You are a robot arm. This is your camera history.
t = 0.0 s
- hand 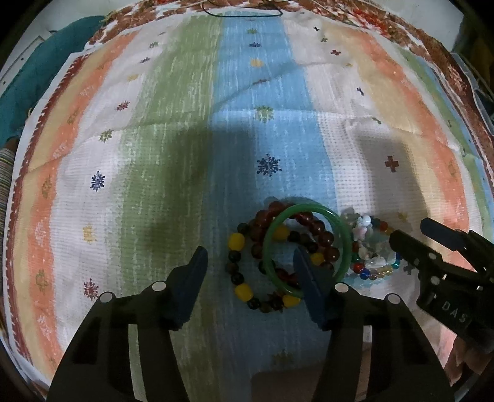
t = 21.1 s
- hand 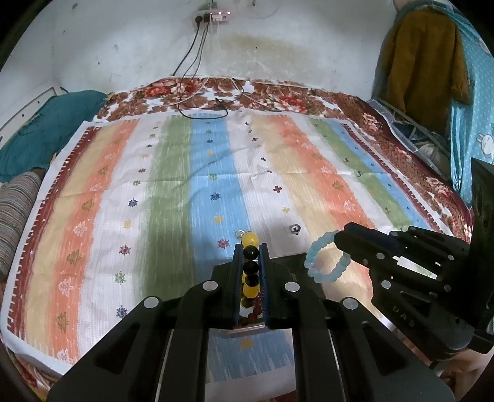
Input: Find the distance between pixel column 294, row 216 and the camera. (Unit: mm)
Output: around 394mm
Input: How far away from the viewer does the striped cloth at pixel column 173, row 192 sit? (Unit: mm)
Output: around 395mm
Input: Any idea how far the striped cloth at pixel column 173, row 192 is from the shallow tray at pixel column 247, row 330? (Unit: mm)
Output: around 319mm
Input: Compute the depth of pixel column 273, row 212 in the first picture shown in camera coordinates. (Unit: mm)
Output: around 146mm
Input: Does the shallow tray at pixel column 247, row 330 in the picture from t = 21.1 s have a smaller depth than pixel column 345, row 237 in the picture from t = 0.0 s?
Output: no
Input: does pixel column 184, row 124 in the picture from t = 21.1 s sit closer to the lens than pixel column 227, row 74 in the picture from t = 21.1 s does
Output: yes
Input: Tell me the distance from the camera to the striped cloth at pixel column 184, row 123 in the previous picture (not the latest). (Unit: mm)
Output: around 180mm
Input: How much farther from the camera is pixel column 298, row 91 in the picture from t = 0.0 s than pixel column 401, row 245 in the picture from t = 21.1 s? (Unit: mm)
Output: 68mm
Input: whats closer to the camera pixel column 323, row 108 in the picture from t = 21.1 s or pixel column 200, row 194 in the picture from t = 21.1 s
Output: pixel column 200, row 194 in the picture from t = 21.1 s
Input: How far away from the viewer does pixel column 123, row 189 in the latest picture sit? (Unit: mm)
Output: around 372mm
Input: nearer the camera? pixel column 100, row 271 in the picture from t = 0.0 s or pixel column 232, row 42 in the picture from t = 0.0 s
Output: pixel column 100, row 271 in the picture from t = 0.0 s
